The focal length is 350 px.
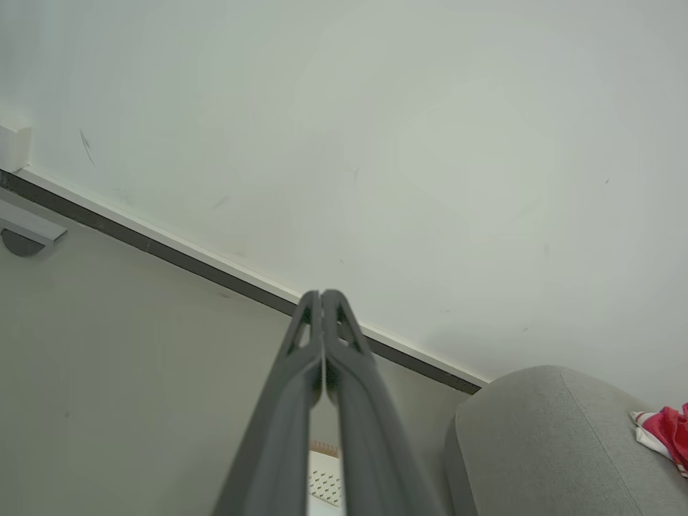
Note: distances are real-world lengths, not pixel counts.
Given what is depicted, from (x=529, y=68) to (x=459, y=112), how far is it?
119 millimetres

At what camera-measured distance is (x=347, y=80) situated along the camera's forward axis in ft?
1.909

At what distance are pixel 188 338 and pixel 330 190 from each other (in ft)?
1.300

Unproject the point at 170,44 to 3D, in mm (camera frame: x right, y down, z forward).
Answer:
(-279, -346, 544)

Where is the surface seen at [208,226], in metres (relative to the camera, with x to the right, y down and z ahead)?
(-0.287, -0.067, 0.717)

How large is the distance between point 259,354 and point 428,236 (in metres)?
0.427

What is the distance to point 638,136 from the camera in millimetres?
635

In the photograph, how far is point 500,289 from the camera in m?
0.811

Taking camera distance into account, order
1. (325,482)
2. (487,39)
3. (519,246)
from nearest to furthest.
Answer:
(325,482)
(487,39)
(519,246)

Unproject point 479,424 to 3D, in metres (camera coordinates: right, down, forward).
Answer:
(0.248, 0.307, 0.645)

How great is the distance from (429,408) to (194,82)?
2.848 ft

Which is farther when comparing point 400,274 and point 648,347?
point 648,347

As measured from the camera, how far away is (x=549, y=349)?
2.994 ft

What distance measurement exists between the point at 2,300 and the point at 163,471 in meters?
0.378

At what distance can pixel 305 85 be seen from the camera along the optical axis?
58.3 cm

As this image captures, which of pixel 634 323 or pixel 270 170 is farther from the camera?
pixel 634 323

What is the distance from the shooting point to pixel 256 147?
635 mm

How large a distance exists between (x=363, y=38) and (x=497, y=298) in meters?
0.604

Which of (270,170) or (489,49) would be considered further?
(270,170)

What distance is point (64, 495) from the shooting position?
37.1 cm

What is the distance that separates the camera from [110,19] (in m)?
0.522

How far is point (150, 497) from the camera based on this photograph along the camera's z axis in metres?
0.421

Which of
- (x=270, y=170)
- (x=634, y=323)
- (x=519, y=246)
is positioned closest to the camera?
(x=270, y=170)
